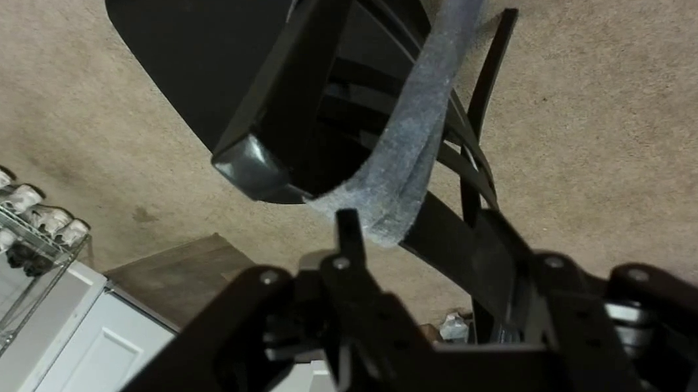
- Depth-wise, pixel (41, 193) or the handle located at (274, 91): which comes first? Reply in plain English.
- The handle located at (274, 91), I think.
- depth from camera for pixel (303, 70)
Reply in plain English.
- Estimated at 0.21 meters.
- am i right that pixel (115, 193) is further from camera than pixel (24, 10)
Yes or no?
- Yes
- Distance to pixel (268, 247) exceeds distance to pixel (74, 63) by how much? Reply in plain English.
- Pixel (268, 247) is farther by 0.55 meters.
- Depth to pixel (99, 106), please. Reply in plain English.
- Roughly 1.60 meters from the viewpoint.
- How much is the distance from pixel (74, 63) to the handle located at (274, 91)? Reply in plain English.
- I'd say 1.57 meters.
